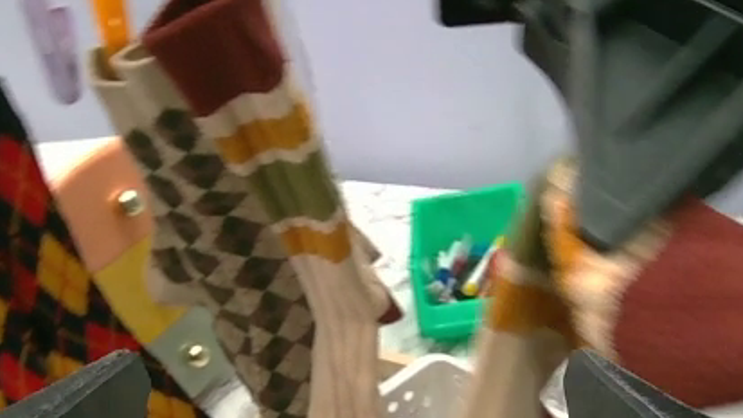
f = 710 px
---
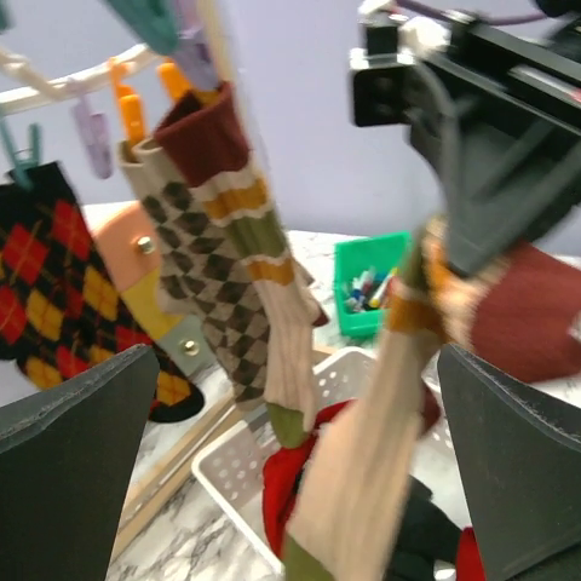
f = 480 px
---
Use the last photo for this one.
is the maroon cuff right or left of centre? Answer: left
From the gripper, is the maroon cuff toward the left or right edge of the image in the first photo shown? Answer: left
